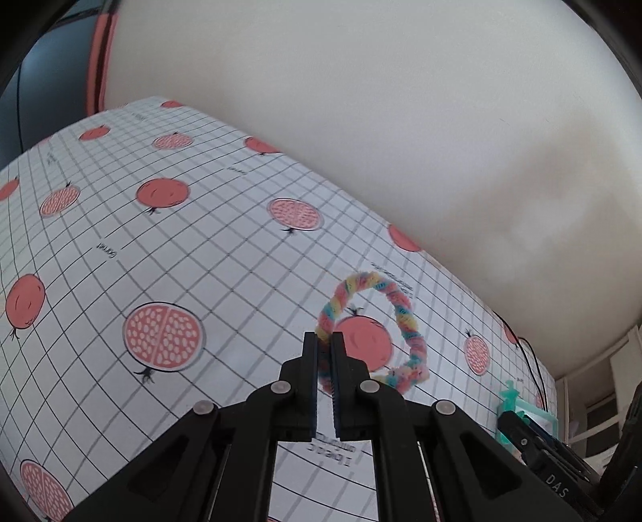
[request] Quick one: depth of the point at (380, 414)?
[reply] 61 mm
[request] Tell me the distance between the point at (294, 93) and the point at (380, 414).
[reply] 524 mm
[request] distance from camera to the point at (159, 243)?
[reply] 218 mm
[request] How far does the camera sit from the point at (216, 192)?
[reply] 292 mm
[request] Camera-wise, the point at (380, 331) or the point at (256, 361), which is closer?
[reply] the point at (256, 361)
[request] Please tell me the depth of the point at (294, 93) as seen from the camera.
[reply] 391 mm
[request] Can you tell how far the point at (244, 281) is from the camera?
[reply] 233 mm
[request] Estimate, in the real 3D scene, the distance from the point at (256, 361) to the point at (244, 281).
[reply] 81 mm
